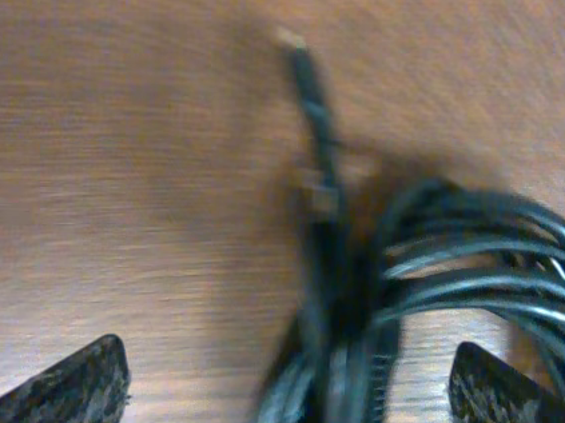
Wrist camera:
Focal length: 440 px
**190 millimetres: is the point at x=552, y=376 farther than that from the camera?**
no

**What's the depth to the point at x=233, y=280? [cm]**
14.3 centimetres

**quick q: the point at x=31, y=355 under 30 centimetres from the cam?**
yes

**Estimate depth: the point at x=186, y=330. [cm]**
14.4 centimetres

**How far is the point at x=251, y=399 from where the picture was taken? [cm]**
14.3 centimetres

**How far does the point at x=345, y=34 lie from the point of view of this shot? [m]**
0.139 metres

